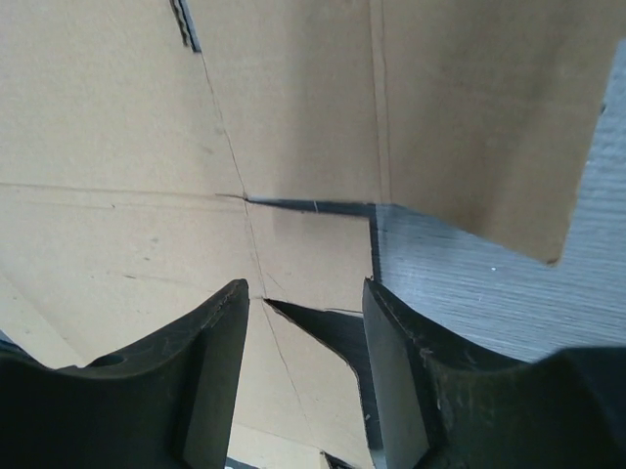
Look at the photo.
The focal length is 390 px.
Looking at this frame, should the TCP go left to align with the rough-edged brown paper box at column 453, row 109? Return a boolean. false
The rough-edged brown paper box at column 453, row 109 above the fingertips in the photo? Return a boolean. true
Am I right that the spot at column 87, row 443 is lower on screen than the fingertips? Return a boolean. true
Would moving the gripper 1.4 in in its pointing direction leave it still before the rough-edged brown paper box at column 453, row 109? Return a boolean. false
